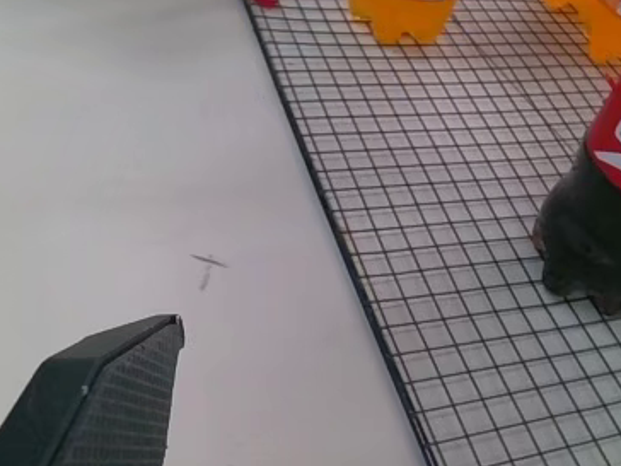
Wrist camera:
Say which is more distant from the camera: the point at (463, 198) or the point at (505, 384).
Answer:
the point at (463, 198)
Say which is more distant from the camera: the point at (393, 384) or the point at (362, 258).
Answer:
the point at (362, 258)
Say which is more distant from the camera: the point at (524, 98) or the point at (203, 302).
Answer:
the point at (524, 98)
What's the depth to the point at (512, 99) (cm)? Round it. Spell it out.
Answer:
thirty-eight centimetres
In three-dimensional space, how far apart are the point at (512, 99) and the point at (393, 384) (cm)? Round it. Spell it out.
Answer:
twenty-one centimetres
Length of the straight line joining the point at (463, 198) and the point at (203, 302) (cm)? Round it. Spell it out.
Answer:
fourteen centimetres
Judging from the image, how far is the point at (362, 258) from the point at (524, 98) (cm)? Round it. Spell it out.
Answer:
seventeen centimetres
